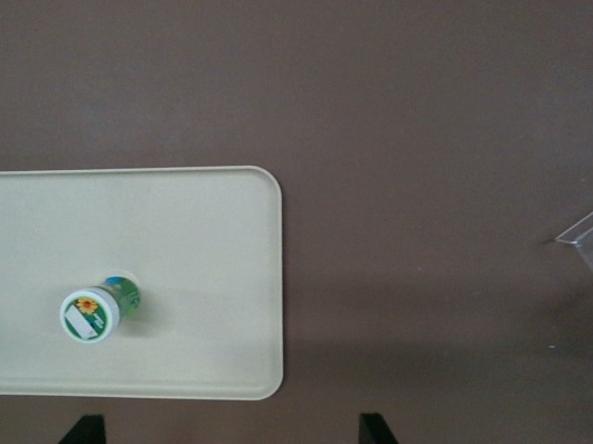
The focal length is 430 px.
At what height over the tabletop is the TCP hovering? The tool tip's height over the tabletop is 33.6 centimeters.
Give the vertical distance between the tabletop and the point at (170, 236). The point at (170, 236) is 0.0 centimeters above the tabletop.
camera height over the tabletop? The lens's height over the tabletop is 47.8 centimeters.
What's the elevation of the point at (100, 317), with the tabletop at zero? Relative to the tabletop, the height of the point at (100, 317) is 8.4 centimeters.
